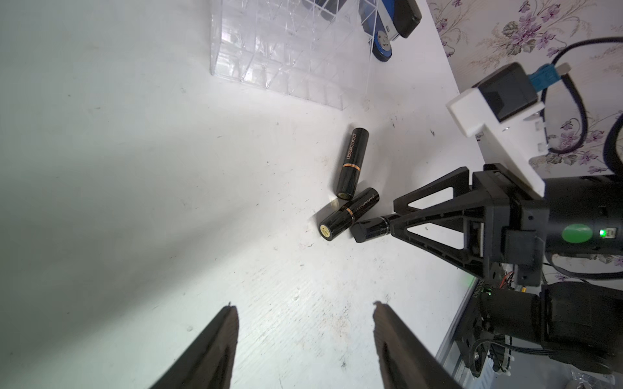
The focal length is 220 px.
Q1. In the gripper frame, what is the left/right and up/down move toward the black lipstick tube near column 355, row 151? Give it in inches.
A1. Right: 2 inches, up: 1 inch

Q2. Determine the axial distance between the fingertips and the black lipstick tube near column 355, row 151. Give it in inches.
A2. Roughly 7 inches

